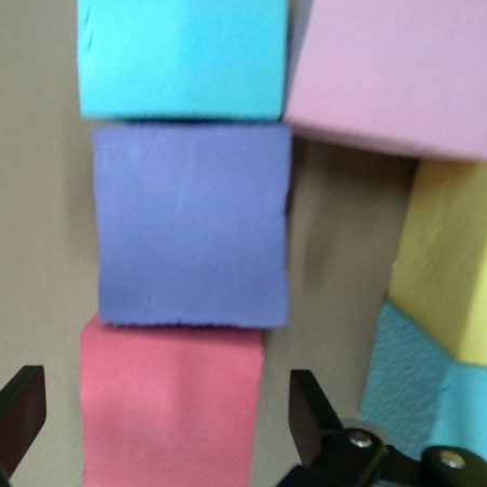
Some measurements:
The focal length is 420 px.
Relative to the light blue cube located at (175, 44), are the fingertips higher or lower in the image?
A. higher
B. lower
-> B. lower
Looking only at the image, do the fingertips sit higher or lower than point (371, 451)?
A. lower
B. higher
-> B. higher
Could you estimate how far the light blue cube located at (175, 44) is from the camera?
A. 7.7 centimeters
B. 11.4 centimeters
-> B. 11.4 centimeters
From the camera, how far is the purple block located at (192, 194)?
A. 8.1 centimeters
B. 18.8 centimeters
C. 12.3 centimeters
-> C. 12.3 centimeters
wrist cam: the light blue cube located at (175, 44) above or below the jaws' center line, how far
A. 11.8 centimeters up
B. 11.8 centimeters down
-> A. 11.8 centimeters up
